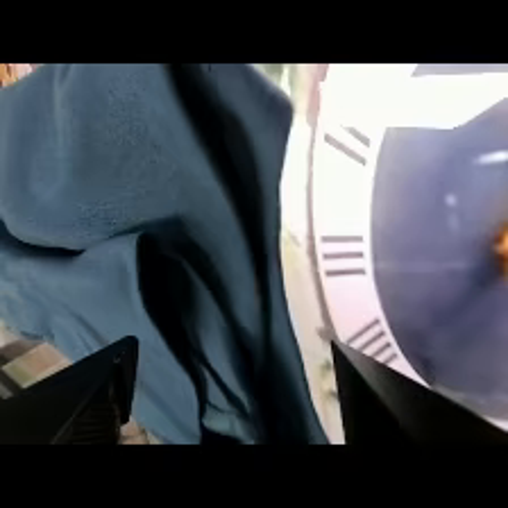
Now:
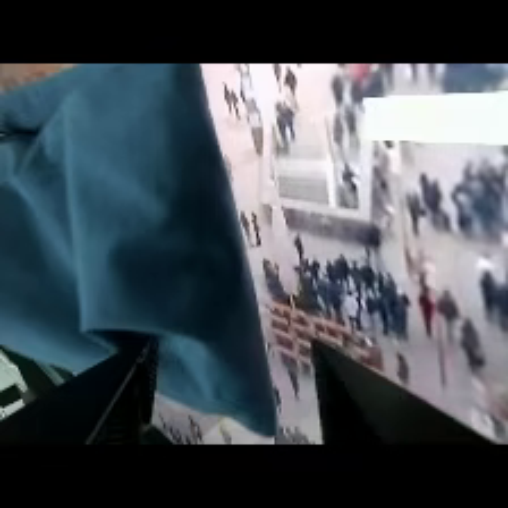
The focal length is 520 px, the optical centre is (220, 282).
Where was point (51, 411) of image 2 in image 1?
on the gripper
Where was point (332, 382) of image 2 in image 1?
on the gripper
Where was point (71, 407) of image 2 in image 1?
on the gripper
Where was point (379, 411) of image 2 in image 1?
on the gripper
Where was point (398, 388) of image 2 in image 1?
on the gripper
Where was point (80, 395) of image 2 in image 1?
on the gripper
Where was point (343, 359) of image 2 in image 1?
on the gripper
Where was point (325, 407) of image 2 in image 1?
on the gripper
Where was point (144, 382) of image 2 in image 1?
on the gripper
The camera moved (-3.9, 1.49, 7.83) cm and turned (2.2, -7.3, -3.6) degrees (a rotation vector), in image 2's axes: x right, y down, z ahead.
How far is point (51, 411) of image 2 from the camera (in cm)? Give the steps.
Match in image 1: it moves with the camera, so can't triangulate
Depth ~ 13.2 cm
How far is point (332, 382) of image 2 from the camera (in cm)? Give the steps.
Match in image 1: it moves with the camera, so can't triangulate
Depth ~ 16.9 cm
